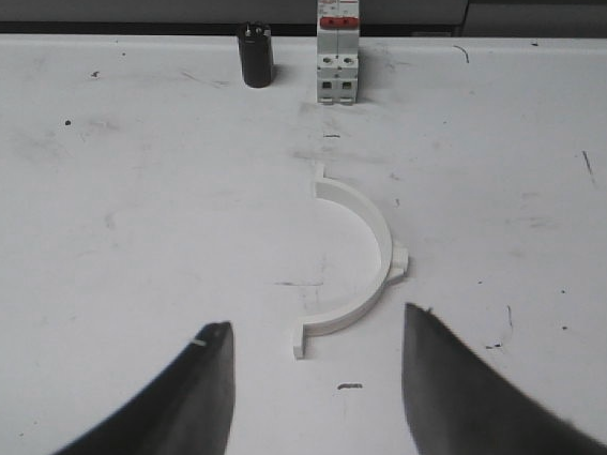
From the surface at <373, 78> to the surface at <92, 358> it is 0.334 meters.
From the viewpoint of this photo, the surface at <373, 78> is 0.492 meters away.
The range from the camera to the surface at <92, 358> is 0.351 meters.
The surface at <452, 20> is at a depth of 0.519 meters.
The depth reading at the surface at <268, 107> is 0.476 meters.
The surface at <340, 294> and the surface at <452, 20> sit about 0.317 meters from each other.
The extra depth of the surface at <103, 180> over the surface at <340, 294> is 0.061 meters.
